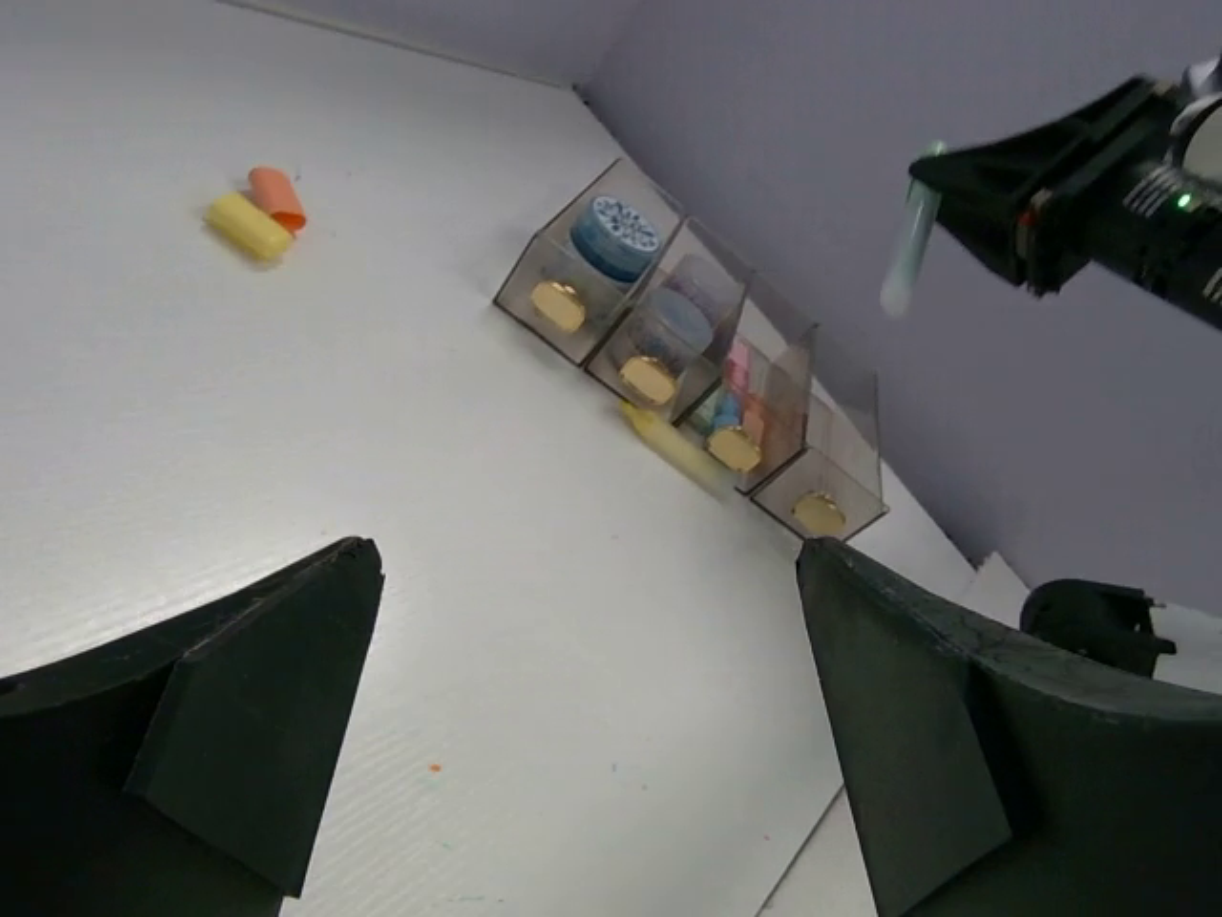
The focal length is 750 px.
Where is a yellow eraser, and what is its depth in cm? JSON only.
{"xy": [235, 218], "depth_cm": 40.3}
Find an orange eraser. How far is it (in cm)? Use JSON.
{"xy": [273, 191], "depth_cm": 42.8}
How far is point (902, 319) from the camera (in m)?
0.770
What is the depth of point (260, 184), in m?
0.430
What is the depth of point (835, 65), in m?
0.754
